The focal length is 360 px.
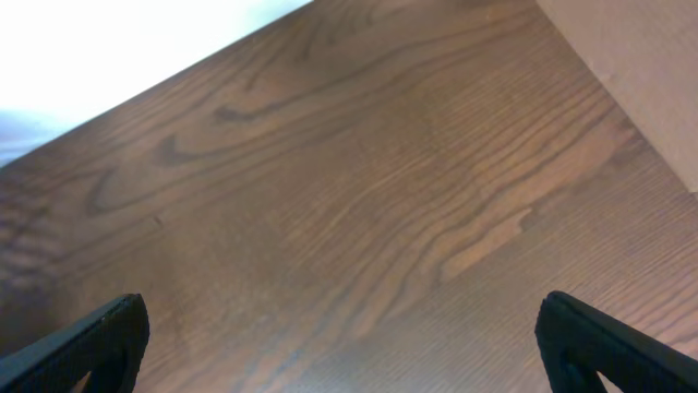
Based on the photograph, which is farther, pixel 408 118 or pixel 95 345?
pixel 408 118

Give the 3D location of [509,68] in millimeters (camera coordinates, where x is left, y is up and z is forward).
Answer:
(-187, 144, 401)

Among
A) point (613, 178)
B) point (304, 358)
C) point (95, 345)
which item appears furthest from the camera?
point (613, 178)

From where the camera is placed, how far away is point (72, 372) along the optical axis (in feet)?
0.206

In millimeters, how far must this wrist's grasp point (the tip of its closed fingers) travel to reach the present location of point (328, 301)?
273

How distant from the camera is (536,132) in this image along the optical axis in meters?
0.387

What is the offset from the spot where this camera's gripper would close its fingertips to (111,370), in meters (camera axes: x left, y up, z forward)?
(0.049, -0.002, -0.021)

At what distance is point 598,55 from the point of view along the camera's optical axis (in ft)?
1.252

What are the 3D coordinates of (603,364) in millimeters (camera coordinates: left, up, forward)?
(-48, -31, 65)

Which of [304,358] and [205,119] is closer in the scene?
[304,358]

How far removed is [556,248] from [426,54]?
0.254 meters

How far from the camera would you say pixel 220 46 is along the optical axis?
407 millimetres

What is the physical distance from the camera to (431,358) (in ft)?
1.134

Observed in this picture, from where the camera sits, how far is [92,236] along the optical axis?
14.68 inches

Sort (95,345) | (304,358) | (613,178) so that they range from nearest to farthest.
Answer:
1. (95,345)
2. (304,358)
3. (613,178)

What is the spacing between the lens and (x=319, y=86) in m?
0.400

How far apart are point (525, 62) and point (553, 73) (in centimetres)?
3.4

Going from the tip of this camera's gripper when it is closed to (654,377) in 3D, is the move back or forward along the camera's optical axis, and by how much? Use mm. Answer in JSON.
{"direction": "back", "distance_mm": 39}

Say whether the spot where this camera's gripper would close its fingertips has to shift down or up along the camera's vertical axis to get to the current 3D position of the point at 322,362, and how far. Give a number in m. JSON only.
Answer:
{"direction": "down", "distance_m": 0.130}

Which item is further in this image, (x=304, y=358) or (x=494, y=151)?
(x=494, y=151)

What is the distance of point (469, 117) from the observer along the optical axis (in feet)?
1.283

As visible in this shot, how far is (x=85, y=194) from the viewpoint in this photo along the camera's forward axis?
1.251 feet

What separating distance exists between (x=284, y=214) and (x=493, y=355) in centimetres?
25.2

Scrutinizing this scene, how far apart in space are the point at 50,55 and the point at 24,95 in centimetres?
5.5

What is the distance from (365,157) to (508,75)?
189 mm

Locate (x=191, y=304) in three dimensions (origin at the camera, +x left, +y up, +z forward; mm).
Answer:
(157, -111, 358)

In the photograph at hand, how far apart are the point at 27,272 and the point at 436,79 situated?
19.13 inches
